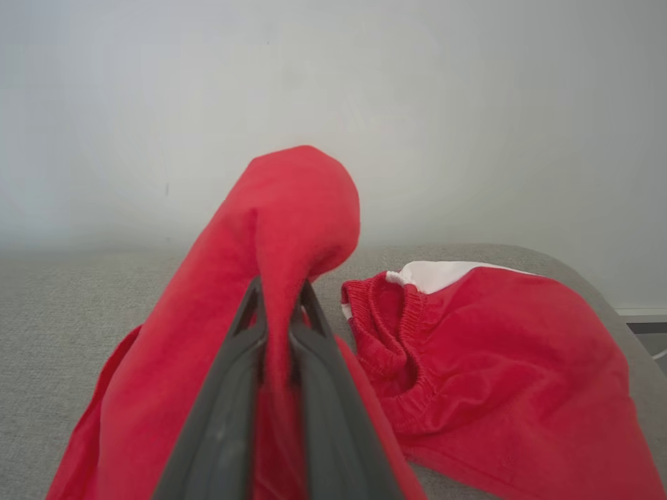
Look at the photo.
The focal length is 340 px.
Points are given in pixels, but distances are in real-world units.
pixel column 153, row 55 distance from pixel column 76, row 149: 159 millimeters
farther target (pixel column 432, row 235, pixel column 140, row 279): pixel column 432, row 235
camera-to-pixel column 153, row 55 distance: 326 millimeters
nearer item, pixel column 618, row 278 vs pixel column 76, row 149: pixel column 76, row 149
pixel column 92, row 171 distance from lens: 400 millimeters
